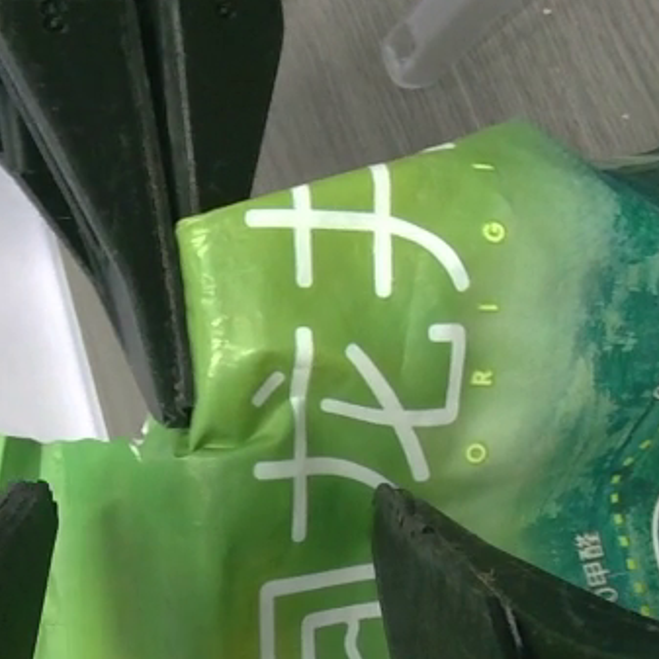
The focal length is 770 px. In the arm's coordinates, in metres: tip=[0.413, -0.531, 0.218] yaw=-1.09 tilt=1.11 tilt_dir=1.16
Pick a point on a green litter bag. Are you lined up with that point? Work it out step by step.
Green litter bag: pixel (589, 356)
Where the gripper would land if it went straight down: (211, 502)
Error right in the image ≈ 0.045 m
Error up in the image ≈ 0.028 m
Image right, in the arm's axes = (cos(yaw), sin(yaw)) = (cos(-1.09), sin(-1.09)) = (0.462, -0.887)
Image up, in the arm's axes = (-sin(yaw), cos(yaw)) = (0.887, 0.462)
Move = error right × image right + error up × image up = 0.045 × (0.462, -0.887) + 0.028 × (0.887, 0.462) = (0.046, -0.027) m
New position = tip + move = (0.413, -0.531) + (0.046, -0.027) = (0.459, -0.558) m
Distance to move = √(0.046² + (-0.027)²) = 0.053 m
Lined up (within 0.02 m)? 0.053 ≥ 0.02, so no
